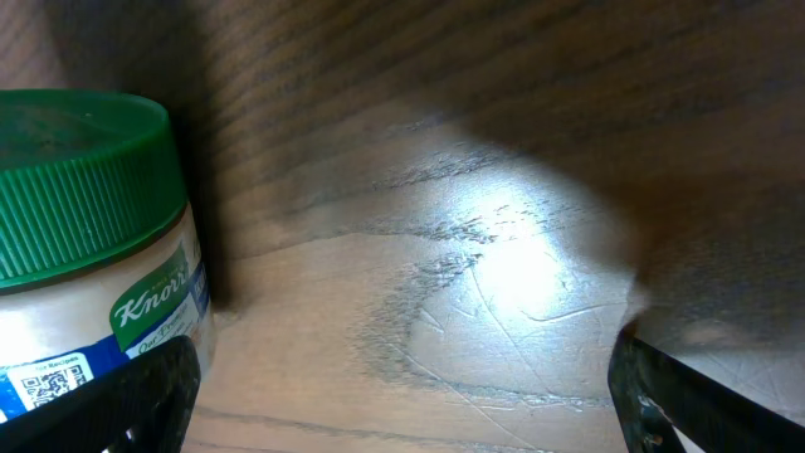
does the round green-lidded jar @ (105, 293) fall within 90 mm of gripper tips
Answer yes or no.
Yes

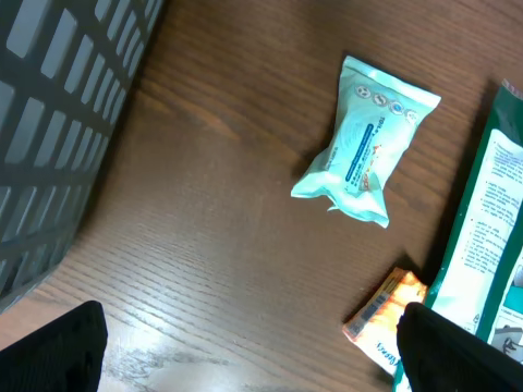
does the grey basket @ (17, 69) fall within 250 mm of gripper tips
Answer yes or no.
Yes

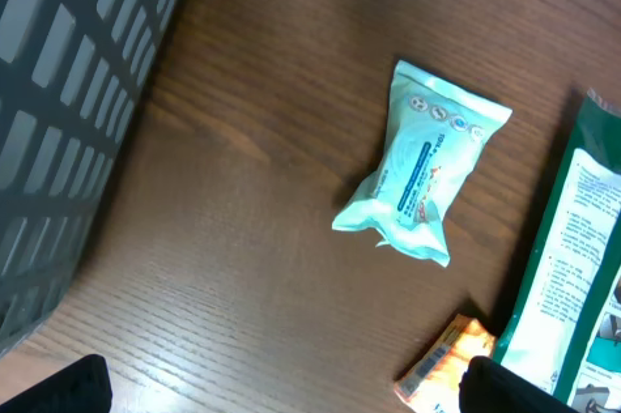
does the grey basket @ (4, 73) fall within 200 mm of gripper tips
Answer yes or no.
Yes

